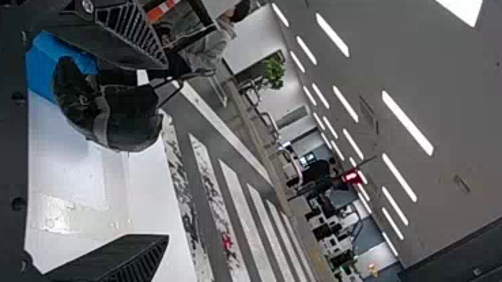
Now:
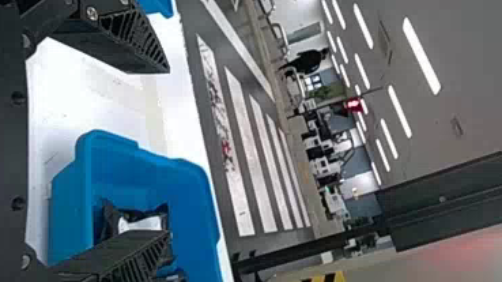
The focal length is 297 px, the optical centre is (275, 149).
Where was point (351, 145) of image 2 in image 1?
[358, 217]
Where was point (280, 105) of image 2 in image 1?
[279, 188]
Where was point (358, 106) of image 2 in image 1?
[357, 178]
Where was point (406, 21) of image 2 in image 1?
[384, 93]
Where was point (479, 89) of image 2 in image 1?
[472, 144]
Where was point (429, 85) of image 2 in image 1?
[421, 147]
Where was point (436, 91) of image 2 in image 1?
[430, 153]
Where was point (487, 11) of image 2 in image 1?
[457, 75]
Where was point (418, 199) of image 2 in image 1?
[449, 276]
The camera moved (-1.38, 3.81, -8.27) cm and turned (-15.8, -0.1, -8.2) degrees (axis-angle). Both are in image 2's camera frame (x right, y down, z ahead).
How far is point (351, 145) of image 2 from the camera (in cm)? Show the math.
In image 1: (358, 217)
Lens distortion: small
With the camera's turn undone = (358, 217) rotated by (15.8, 0.1, 8.2) degrees = (352, 145)
Parallax in x = 352 - 351 = 1 px, too small to triangulate
Depth ≈ 942.9 cm
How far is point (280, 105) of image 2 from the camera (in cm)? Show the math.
In image 1: (279, 188)
Lens distortion: small
With the camera's turn undone = (279, 188) rotated by (15.8, 0.1, 8.2) degrees = (280, 106)
Parallax in y = 106 - 105 = 1 px, too small to triangulate
Depth ≈ 720.3 cm
